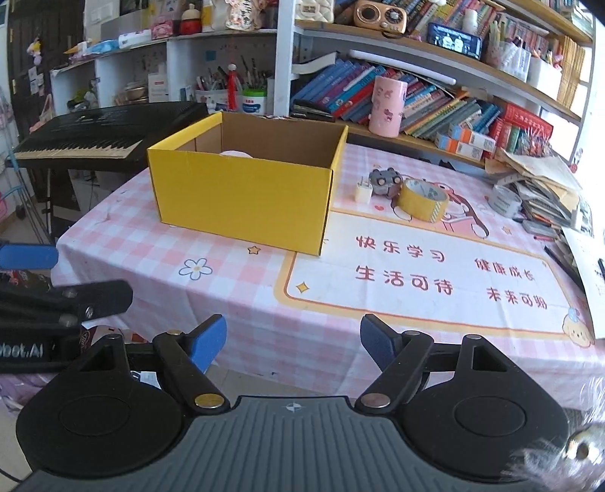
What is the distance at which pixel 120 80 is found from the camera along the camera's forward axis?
90.1 centimetres

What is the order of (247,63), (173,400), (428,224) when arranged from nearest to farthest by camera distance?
(173,400), (428,224), (247,63)

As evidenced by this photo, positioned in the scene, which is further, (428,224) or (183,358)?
(428,224)

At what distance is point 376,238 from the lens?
39.5 centimetres

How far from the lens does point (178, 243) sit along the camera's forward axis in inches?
13.91

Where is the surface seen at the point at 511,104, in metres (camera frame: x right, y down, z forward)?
(0.686, -0.456, 0.585)

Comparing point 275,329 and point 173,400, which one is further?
point 275,329

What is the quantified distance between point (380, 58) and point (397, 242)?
1.803ft

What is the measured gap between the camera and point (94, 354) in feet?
0.220

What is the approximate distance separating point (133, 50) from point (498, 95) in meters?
1.384

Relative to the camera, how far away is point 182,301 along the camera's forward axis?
0.313 m

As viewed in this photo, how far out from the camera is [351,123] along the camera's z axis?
74.5 centimetres

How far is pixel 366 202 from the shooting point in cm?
46.8

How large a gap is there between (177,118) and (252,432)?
2.678ft

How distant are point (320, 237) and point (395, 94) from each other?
1.719 feet

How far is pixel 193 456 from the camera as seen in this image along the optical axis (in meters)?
0.039

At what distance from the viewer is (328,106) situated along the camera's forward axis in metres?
0.745

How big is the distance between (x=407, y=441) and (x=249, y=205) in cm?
30.7

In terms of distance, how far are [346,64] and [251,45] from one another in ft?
1.366

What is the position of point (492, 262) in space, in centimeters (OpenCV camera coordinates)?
(32.6, 1.8, 37.3)

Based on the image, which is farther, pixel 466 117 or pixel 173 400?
pixel 466 117

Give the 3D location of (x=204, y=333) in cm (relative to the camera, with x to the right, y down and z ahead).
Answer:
(-3.4, 3.3, 10.5)

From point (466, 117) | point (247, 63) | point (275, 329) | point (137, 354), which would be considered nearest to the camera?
point (137, 354)
